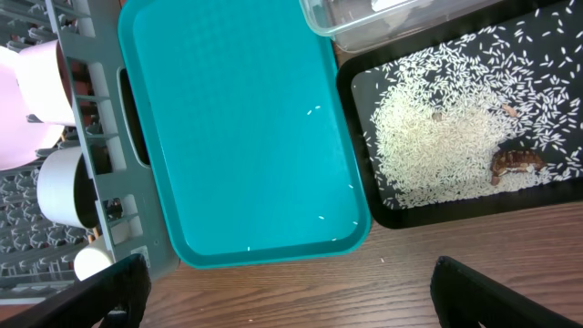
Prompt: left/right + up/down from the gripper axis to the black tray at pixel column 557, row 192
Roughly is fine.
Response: right: 25 centimetres, down: 7 centimetres

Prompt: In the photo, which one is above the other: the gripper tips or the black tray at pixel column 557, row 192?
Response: the black tray at pixel column 557, row 192

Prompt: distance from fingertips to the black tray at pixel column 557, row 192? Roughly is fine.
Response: roughly 31 centimetres

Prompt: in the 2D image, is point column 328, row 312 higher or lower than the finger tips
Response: lower

